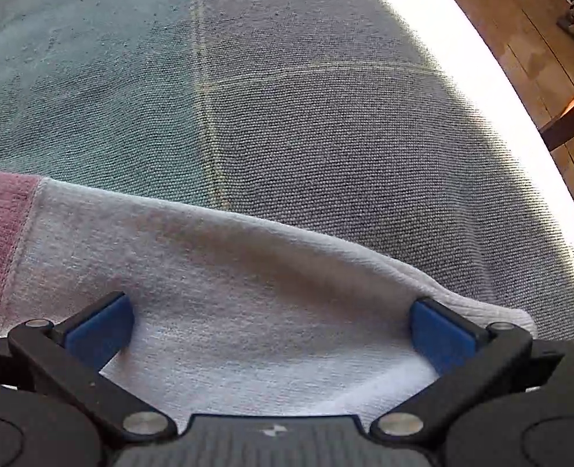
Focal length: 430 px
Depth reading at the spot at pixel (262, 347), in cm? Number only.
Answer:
14.2
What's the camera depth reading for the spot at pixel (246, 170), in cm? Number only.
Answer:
17.0
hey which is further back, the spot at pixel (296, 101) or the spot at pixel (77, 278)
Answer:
spot at pixel (296, 101)
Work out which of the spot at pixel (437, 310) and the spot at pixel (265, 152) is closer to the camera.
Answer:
spot at pixel (437, 310)
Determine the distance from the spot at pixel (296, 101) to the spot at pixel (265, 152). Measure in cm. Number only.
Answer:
3.0
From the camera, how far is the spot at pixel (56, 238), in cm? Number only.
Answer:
15.6
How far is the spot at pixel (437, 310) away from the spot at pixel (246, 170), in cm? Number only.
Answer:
9.2
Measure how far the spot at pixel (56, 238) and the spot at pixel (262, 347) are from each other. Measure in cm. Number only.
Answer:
9.2
